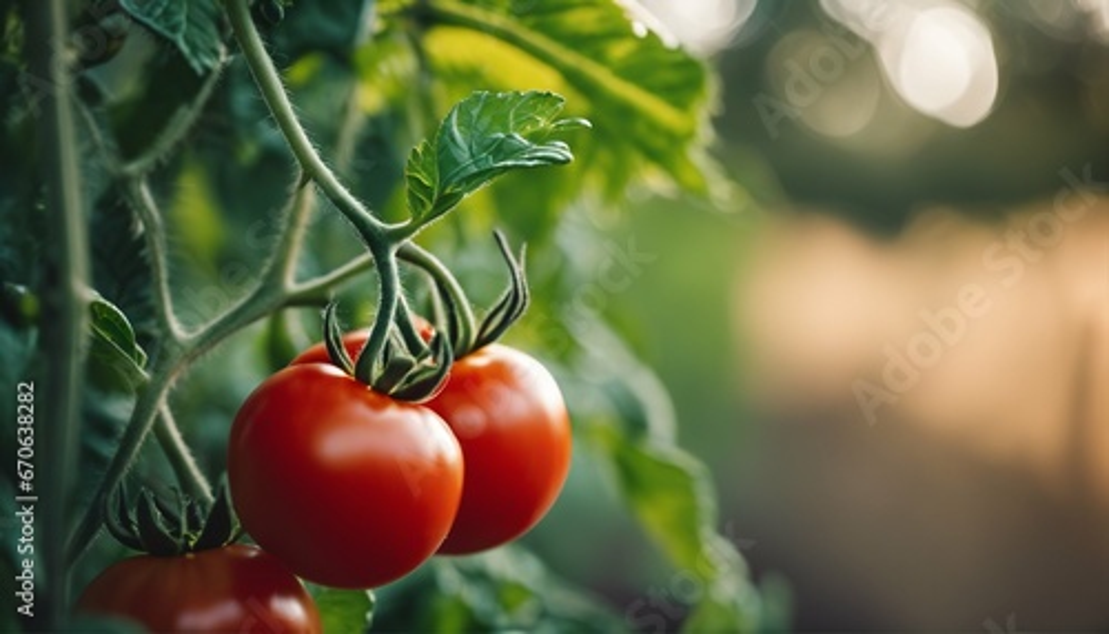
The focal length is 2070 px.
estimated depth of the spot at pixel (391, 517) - 58.9 centimetres.
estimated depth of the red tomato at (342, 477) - 58.8 centimetres.
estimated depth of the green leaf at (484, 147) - 59.0 centimetres.
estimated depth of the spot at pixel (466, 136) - 59.4 centimetres.
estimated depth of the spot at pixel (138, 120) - 77.9 centimetres.
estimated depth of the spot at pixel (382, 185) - 87.8 centimetres.
